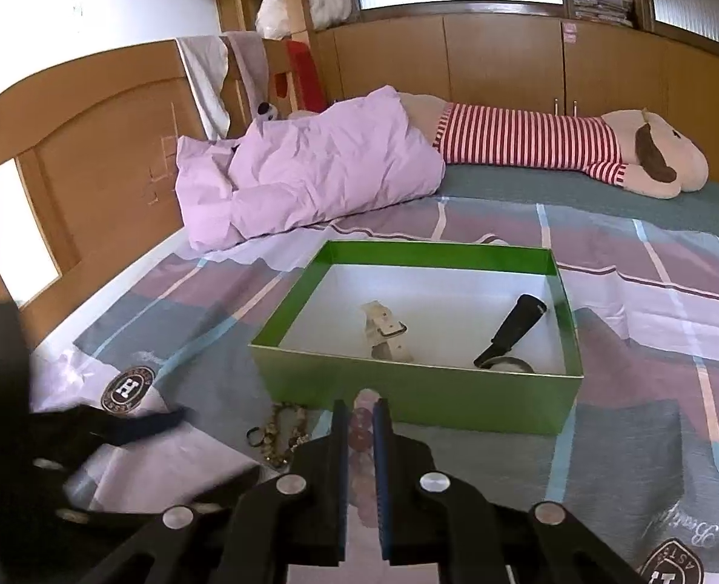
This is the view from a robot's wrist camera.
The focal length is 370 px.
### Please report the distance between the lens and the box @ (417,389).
27.9 centimeters.

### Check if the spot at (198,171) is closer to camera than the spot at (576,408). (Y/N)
N.

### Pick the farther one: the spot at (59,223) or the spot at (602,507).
The spot at (59,223).

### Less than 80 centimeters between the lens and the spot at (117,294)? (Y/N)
Y.

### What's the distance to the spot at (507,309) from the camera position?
41.2 centimeters.

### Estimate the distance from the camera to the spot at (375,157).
69.8 centimeters.

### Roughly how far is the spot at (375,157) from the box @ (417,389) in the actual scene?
53.9 centimeters.

